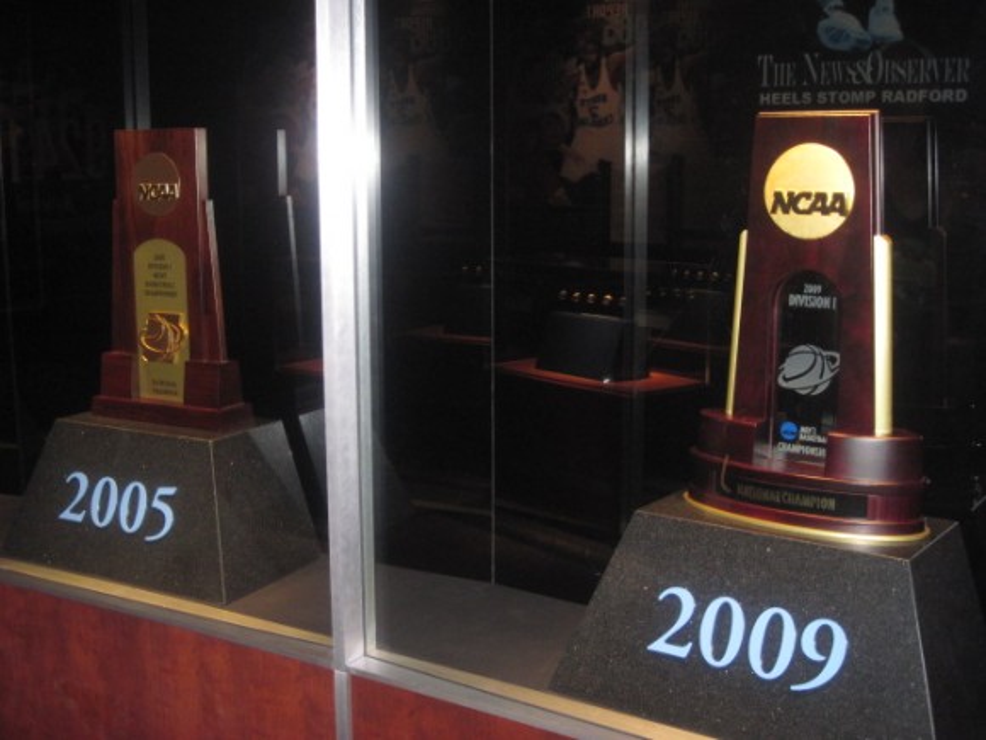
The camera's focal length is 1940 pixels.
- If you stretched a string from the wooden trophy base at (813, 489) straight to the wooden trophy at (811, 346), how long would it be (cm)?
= 20.9
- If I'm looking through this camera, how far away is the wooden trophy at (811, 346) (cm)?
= 281.7
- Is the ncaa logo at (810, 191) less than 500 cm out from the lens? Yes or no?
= yes
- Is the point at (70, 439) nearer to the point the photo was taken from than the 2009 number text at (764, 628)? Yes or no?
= no
